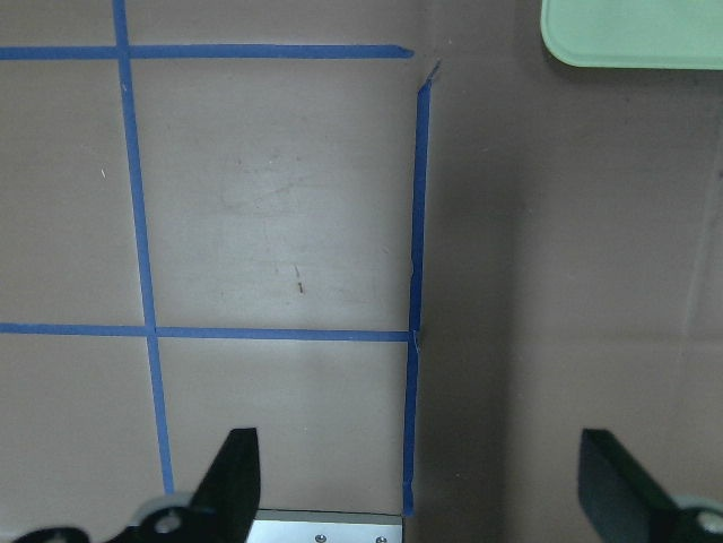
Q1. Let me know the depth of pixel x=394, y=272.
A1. 464 millimetres from the camera.

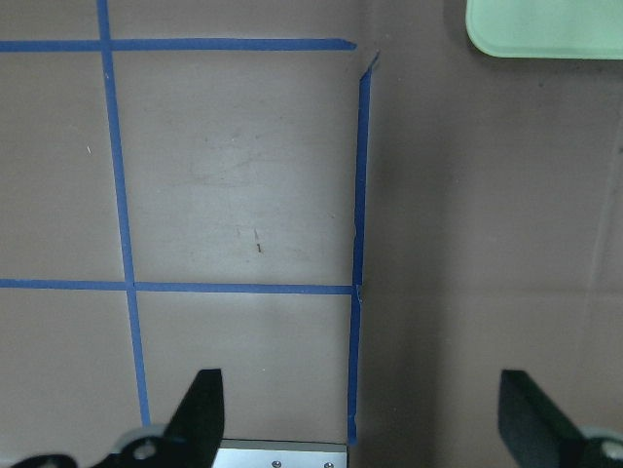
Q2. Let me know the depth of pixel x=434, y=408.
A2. 516 millimetres from the camera.

